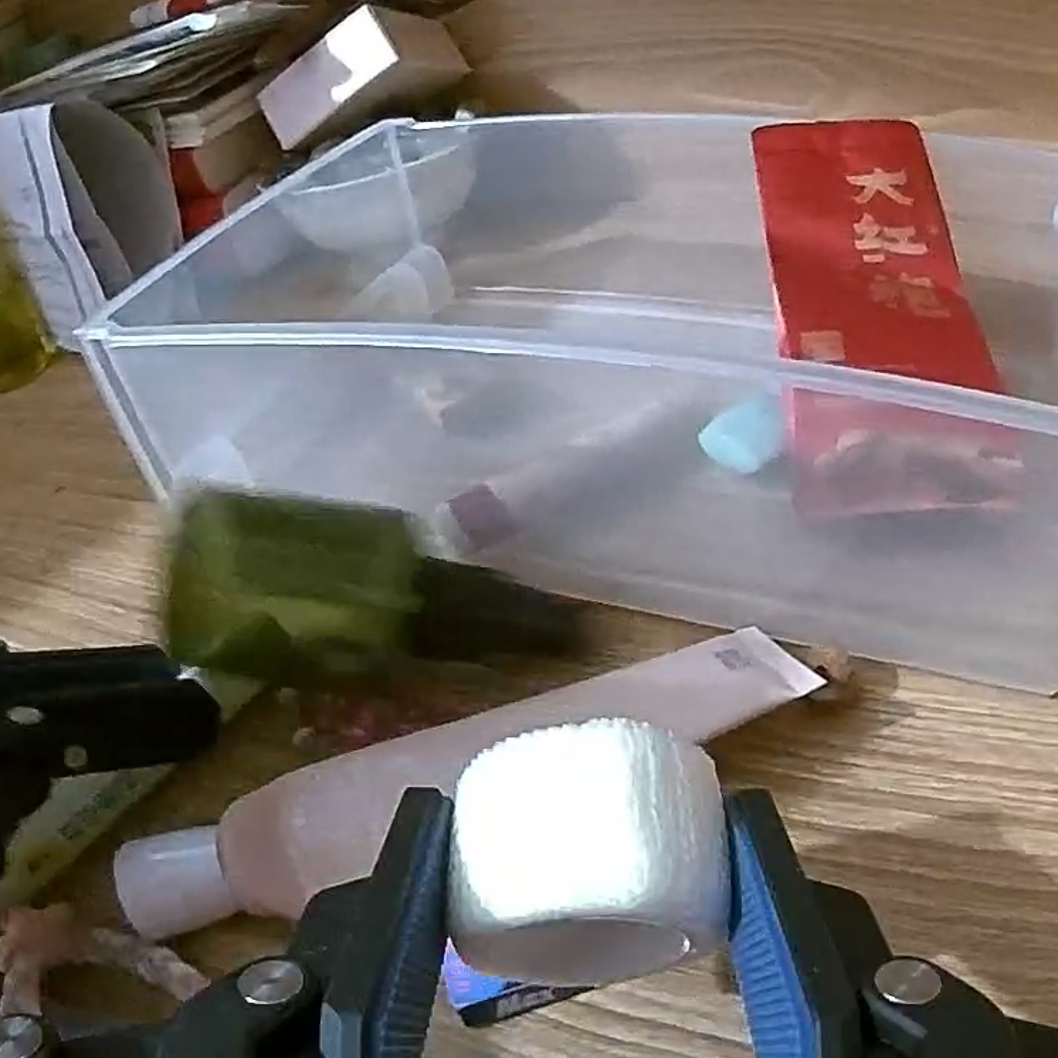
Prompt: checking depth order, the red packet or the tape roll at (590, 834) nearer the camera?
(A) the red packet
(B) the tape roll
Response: (B)

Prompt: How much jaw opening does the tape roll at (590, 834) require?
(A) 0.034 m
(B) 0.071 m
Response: (A)

